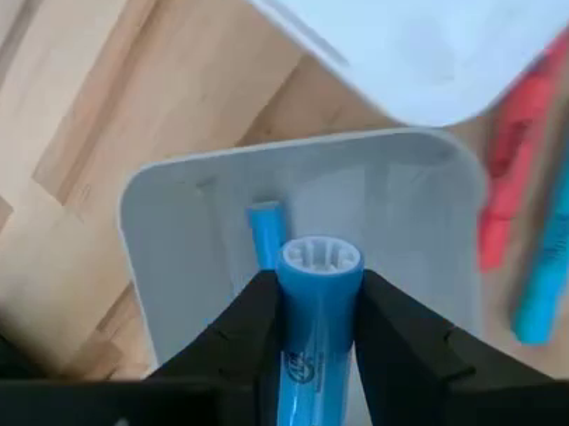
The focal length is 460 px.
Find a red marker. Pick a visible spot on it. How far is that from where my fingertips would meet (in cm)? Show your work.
Where the fingertips would meet: pixel (320, 295), depth ≈ 11.0 cm
Red marker: pixel (516, 136), depth ≈ 19.7 cm
Forward = object depth − fingertip depth = 19.7 − 11.0 = 8.7 cm
Right of the fingertips ≈ 9.4 cm
Down from the fingertips ≈ -5.4 cm
Straight-line distance = √(forward² + right² + down²) = √(8.7² + 9.4² + (-5.4)²) = 13.9 cm
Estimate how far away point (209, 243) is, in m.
0.253
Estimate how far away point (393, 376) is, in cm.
7.6
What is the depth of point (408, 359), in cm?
6.9
